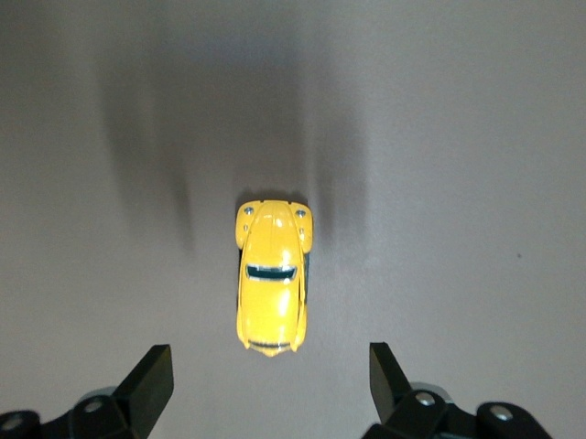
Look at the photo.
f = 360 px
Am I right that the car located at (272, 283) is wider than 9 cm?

No.

